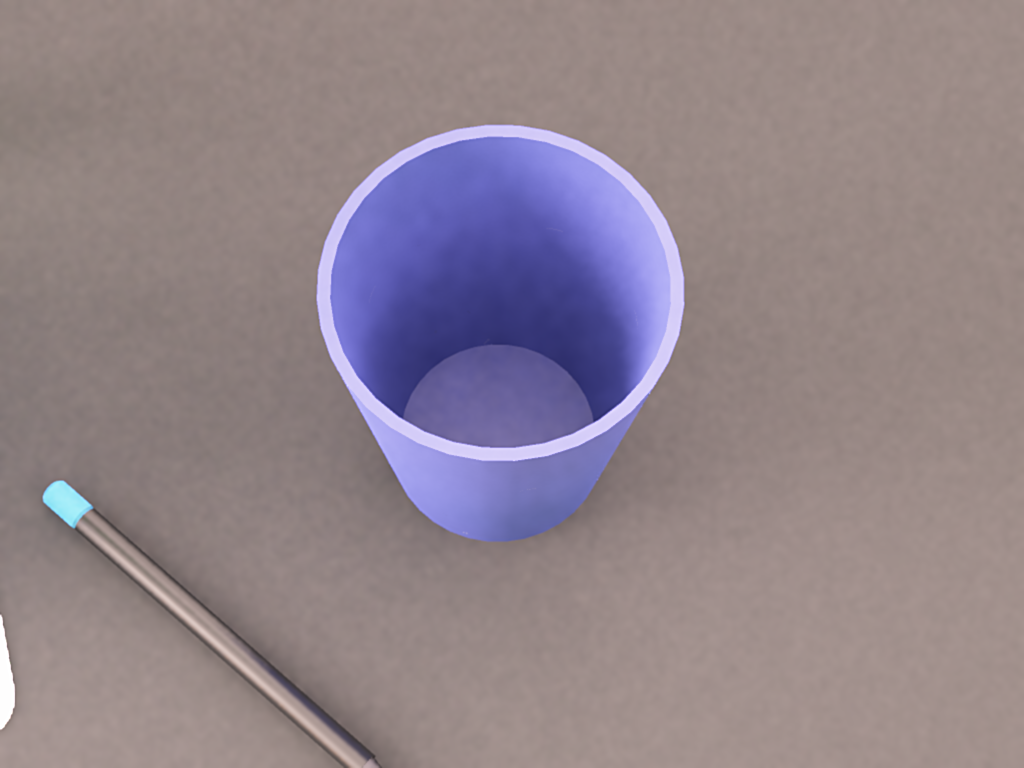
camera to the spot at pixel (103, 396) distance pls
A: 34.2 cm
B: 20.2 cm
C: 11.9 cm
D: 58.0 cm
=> D: 58.0 cm
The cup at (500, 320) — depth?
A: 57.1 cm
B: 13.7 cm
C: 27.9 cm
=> A: 57.1 cm
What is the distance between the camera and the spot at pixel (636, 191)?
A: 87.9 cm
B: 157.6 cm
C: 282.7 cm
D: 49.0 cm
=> D: 49.0 cm
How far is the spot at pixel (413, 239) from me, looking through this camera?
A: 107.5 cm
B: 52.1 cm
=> B: 52.1 cm
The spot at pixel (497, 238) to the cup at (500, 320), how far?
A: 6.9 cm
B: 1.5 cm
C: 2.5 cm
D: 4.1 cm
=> D: 4.1 cm
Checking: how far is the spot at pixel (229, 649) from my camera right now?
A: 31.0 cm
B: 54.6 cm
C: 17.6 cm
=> B: 54.6 cm
